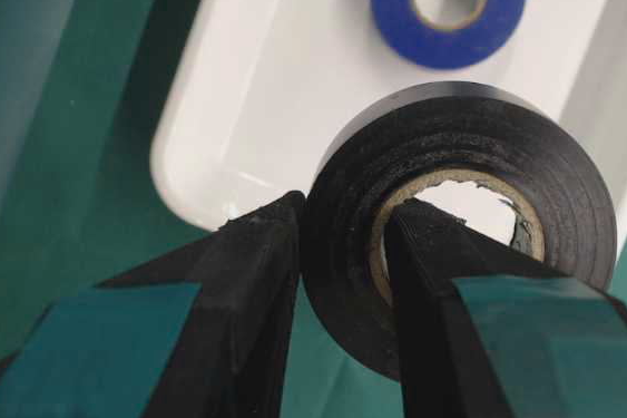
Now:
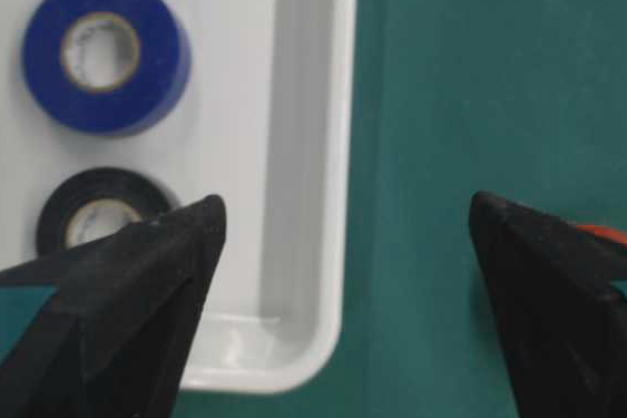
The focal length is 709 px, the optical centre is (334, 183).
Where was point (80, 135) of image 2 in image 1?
[390, 57]
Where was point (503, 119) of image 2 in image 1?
out of view
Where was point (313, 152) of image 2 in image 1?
[607, 144]
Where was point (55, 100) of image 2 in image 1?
[392, 25]
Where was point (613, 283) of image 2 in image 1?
on the gripper
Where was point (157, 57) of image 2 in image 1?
[499, 14]
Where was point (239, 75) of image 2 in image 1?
[554, 48]
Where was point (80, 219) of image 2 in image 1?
hidden
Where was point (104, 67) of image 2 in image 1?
[436, 2]
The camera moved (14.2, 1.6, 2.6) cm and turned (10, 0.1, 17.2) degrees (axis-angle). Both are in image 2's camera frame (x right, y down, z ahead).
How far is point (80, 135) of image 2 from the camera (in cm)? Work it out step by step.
Match in image 1: (390, 57)
Lens distortion: small
Corrected for the turn = (390, 57) rotated by (-10, -0.1, -17.2) degrees = (367, 170)
Shift in x = 367 - 80 = 287 px
Pixels from centre = 367 - 334 = 33 px
Depth = (focal length * move right - pixels from centre * move ahead) / shift = (709 * 14.2 - 33 * 2.6) / 287 = (10067.8 - 85.8) / 287 = 9982 / 287 = 34.8 cm
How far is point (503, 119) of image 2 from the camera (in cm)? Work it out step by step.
Match in image 1: out of view, so can't triangulate
Depth ~ 33.7 cm
